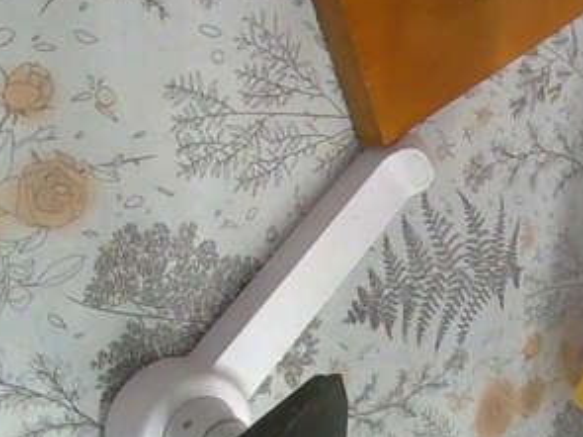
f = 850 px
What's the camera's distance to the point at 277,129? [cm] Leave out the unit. 42.3
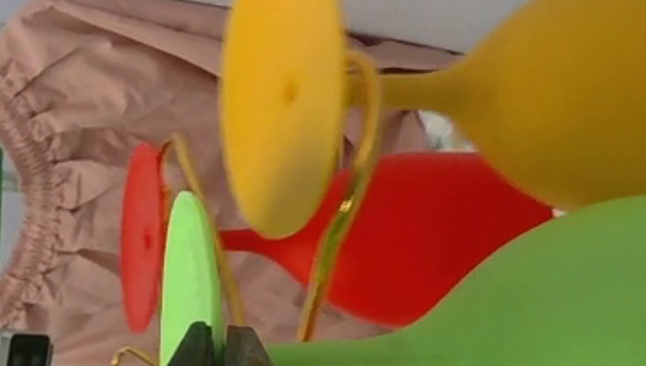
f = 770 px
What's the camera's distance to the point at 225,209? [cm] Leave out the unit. 71.9
